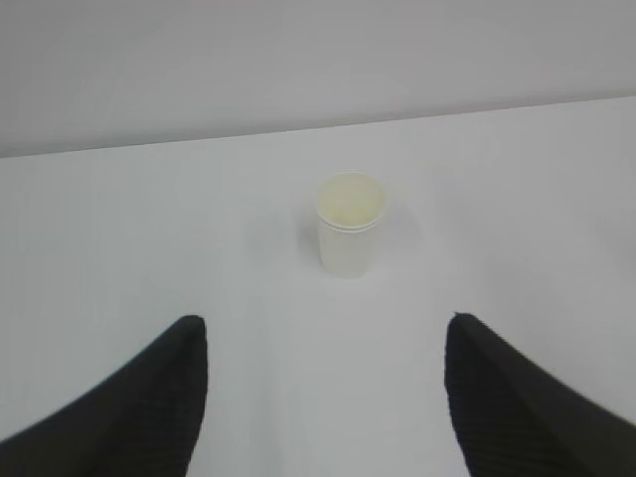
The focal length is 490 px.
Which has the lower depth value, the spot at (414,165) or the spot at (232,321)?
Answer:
the spot at (232,321)
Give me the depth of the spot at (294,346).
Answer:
about 43.2 centimetres
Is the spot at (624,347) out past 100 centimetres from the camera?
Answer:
no
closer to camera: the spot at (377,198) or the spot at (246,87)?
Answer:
the spot at (377,198)
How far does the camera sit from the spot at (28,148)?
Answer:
about 64.3 centimetres
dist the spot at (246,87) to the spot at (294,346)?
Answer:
about 35.3 centimetres
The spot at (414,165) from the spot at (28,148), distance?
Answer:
about 49.9 centimetres
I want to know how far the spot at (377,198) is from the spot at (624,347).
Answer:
about 25.0 centimetres
